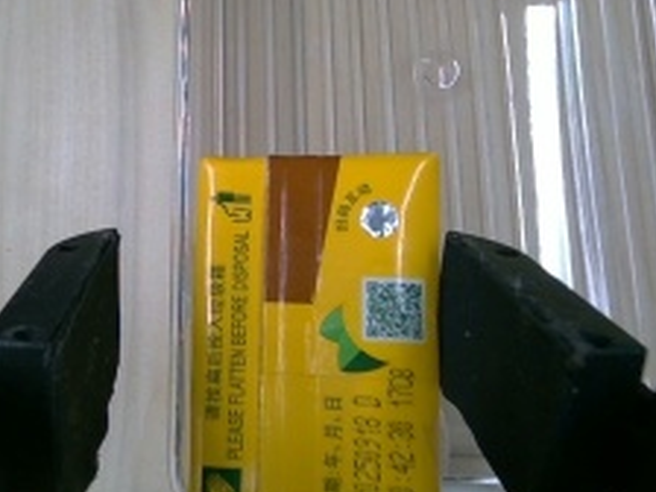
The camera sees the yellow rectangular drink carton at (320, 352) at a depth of 102 mm.
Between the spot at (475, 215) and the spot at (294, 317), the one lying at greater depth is the spot at (475, 215).
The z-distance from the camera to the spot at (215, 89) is 225 mm.
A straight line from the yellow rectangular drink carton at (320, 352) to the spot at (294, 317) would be 7 mm long.
